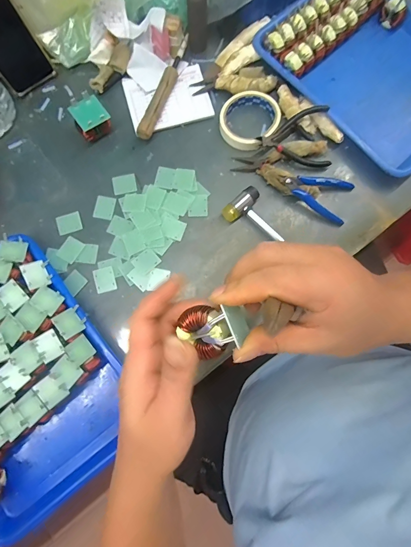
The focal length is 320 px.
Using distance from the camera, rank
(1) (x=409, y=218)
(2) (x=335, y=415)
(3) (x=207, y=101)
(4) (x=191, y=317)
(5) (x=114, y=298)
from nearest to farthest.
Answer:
(4) (x=191, y=317), (2) (x=335, y=415), (5) (x=114, y=298), (3) (x=207, y=101), (1) (x=409, y=218)

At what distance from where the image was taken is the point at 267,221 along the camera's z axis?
0.49m

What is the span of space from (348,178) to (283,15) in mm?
279

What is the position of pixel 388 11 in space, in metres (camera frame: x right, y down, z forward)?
(0.302, -0.433, 0.525)

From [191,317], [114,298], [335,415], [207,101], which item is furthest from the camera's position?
[207,101]

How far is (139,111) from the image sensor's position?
516 mm

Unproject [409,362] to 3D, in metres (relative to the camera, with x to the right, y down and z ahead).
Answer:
(0.186, 0.081, 0.290)

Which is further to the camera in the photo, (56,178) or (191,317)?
(56,178)

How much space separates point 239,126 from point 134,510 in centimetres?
51.3

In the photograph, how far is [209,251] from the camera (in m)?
0.48

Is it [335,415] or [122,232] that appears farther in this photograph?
[122,232]

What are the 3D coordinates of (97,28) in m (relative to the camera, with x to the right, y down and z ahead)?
(-0.170, -0.387, 0.501)

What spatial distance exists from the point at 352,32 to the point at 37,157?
56.0 cm

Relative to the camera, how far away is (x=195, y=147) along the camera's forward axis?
0.51 m

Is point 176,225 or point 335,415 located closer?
point 335,415

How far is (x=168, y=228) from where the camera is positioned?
479 millimetres

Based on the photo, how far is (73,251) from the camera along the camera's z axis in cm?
47.7

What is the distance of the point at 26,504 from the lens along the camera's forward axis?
0.42 metres

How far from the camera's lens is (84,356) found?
0.41 m

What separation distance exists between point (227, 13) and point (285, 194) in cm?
29.9

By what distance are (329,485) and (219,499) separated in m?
0.31

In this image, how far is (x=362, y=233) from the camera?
0.48 meters

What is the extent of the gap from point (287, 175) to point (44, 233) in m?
0.38
